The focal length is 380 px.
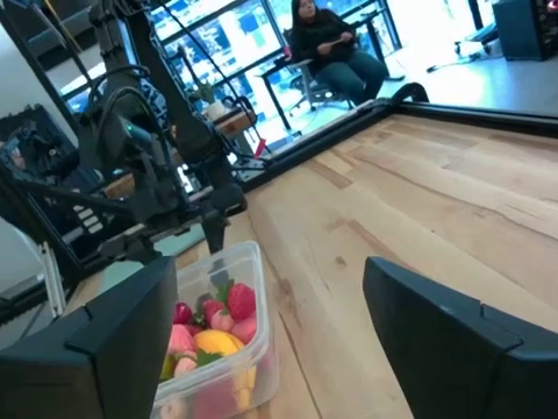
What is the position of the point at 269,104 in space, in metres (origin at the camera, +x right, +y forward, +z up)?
(-0.107, 3.809, 1.053)

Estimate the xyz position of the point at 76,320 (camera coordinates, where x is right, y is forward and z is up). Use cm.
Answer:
(-3.6, 6.4, -2.0)

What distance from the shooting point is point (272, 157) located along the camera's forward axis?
0.81 meters

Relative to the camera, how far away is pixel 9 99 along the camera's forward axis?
3486mm

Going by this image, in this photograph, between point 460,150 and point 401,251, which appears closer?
point 401,251

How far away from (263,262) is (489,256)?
0.25 metres

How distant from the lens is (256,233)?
581 millimetres

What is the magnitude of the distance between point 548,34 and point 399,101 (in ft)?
10.52

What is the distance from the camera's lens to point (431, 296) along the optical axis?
0.274 feet

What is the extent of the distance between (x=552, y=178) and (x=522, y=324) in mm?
390

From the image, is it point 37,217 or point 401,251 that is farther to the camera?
point 37,217

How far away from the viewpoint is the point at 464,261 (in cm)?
34.4

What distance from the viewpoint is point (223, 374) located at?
0.26m

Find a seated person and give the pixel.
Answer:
[322, 47]

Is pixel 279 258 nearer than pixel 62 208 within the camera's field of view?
Yes

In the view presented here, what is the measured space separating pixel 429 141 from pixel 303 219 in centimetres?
22.8

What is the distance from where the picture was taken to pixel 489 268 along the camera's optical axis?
1.064 ft

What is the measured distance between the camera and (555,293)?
28.0 centimetres
